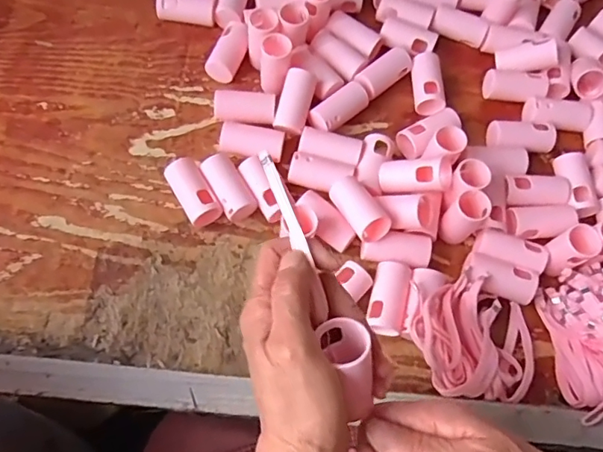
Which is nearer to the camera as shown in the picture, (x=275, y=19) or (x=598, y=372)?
(x=598, y=372)

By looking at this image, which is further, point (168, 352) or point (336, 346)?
point (168, 352)

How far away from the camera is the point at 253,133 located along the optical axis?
1.695 ft

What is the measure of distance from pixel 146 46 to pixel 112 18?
0.06 metres

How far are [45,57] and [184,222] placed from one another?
0.25m

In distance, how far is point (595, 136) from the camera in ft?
1.78

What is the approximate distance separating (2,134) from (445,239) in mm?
453

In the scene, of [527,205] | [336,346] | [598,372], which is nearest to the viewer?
[336,346]

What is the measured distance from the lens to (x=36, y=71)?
0.55m

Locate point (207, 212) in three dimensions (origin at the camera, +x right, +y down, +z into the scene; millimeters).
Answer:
(-88, -12, 480)

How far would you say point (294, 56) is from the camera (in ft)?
1.76

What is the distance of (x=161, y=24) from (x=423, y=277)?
40.8 centimetres

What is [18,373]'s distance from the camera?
16.29 inches

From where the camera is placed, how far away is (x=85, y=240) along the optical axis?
482mm

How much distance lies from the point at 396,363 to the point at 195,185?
0.806 feet

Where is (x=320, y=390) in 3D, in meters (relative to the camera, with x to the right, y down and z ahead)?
(0.009, 0.080, 0.251)

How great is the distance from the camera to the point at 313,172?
50.0cm

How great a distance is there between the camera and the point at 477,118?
57.4 centimetres

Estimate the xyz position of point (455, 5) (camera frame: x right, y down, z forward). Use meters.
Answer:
(0.179, -0.256, 0.599)

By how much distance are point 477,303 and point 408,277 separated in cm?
6.9

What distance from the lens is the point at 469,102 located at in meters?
0.58

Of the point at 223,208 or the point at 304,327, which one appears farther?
the point at 223,208

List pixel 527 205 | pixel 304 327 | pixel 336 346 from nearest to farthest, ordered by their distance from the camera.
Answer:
pixel 304 327 → pixel 336 346 → pixel 527 205
